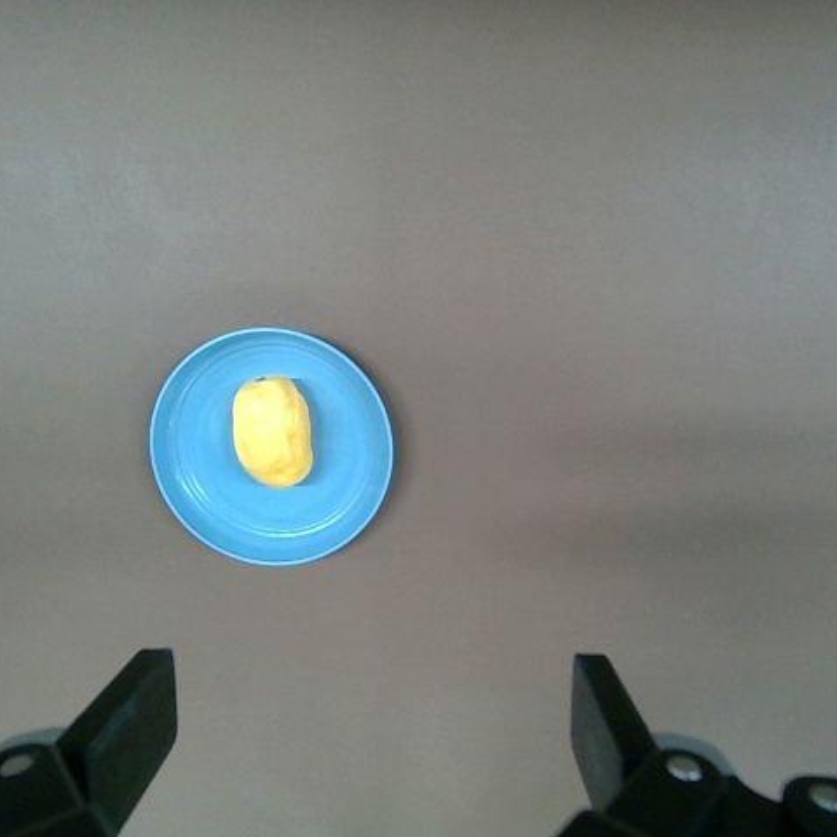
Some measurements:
Input: Assuming x increases rightward, does the potato have a smaller x-coordinate than the image's centre pixel?
Output: yes
Input: If we cropped this photo down to only its left half, would the potato still be in it?
Output: yes
